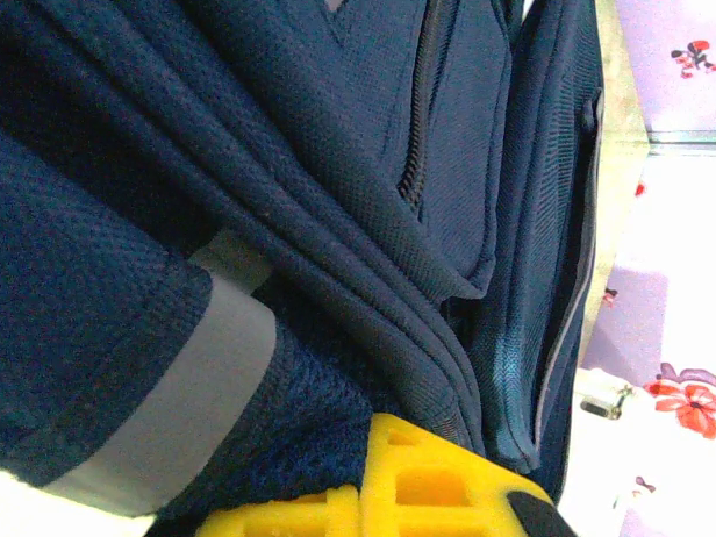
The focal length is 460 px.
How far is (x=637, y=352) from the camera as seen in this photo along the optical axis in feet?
2.144

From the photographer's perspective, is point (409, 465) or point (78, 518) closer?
point (409, 465)

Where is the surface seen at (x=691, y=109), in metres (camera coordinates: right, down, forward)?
(0.448, -0.213, 0.612)

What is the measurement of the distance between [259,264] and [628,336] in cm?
73.2

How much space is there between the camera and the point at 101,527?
0.177 m

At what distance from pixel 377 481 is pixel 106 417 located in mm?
37

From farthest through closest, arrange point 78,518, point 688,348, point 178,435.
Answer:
point 688,348 → point 78,518 → point 178,435

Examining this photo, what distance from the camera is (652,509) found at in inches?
23.38

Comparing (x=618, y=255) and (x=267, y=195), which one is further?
(x=618, y=255)

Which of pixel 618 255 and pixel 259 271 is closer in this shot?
pixel 259 271

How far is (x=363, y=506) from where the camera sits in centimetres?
6.1

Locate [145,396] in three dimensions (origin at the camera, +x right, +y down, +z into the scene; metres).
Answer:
(-0.024, 0.015, 0.052)

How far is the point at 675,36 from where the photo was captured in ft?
1.650

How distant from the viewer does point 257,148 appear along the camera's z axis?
0.067 m

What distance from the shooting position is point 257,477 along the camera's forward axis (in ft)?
0.200

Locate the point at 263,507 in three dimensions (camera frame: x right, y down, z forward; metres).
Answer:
(-0.012, 0.031, 0.059)

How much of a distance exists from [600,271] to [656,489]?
295mm

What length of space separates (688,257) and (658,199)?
0.333 feet

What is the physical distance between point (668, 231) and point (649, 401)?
0.263m

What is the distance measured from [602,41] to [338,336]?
514mm

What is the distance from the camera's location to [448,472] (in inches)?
2.77

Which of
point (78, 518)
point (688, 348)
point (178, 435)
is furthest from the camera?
point (688, 348)

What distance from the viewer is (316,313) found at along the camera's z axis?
79mm
